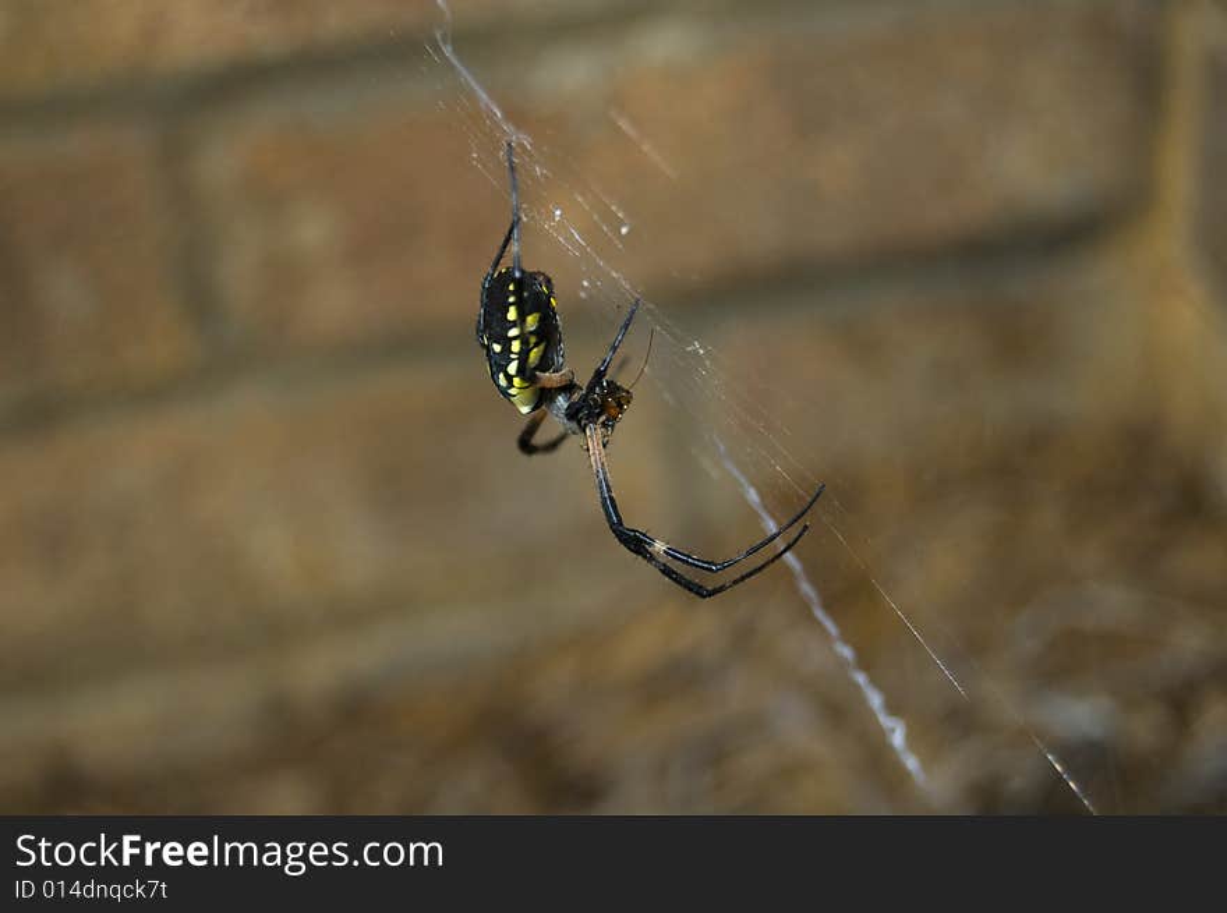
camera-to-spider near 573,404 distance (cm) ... 25.3
